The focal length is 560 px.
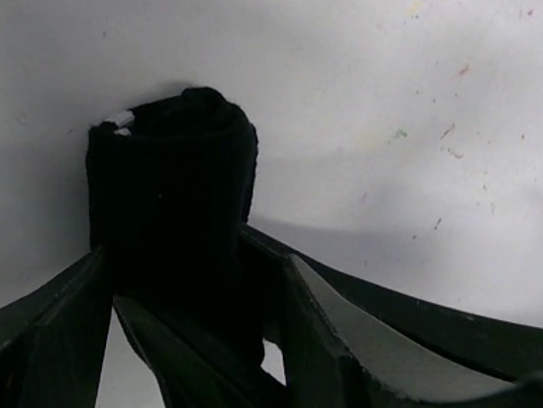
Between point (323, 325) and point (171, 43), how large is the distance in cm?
9.8

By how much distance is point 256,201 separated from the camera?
20.5cm

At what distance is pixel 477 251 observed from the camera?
32.1 cm

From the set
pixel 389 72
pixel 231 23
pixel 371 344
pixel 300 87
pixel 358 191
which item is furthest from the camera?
pixel 358 191

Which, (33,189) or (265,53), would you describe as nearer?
(33,189)

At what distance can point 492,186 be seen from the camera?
298 mm

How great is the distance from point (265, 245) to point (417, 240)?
0.14m

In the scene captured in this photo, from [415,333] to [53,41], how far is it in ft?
0.40

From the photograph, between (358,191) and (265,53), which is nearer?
(265,53)

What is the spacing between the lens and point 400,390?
0.06m

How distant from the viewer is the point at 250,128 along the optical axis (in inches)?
6.11

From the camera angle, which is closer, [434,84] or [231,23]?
[231,23]

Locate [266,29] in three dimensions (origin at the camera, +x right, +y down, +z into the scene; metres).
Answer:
(-0.002, -0.055, 0.174)

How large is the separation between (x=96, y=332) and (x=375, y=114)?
0.461 ft

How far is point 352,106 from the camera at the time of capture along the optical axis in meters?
0.21

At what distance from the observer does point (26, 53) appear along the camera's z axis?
134mm

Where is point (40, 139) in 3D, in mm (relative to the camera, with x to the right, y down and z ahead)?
(-64, -18, 147)

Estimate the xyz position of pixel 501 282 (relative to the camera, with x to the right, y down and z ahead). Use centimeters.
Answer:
(14.2, 4.9, 35.8)

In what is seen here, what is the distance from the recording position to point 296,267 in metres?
0.13

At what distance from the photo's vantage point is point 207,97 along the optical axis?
0.529ft

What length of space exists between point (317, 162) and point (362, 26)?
2.03 inches

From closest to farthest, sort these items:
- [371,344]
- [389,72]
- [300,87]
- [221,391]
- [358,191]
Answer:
1. [371,344]
2. [221,391]
3. [300,87]
4. [389,72]
5. [358,191]

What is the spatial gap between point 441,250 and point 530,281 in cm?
12.2
